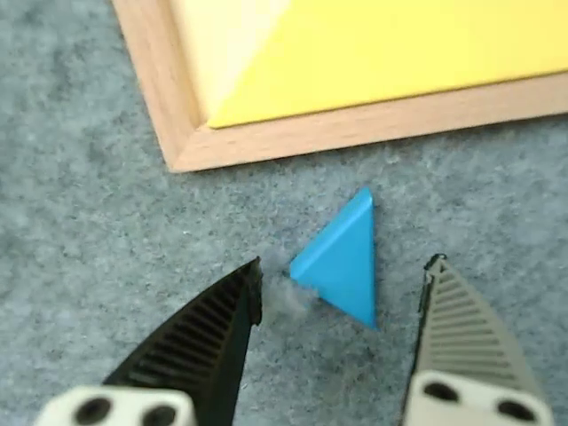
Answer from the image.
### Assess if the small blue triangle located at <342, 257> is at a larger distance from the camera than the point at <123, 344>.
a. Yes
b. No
b

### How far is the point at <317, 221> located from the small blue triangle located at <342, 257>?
1.3 cm

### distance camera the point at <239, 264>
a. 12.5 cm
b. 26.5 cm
a

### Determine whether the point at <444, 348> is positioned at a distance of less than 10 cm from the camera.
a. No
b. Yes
b

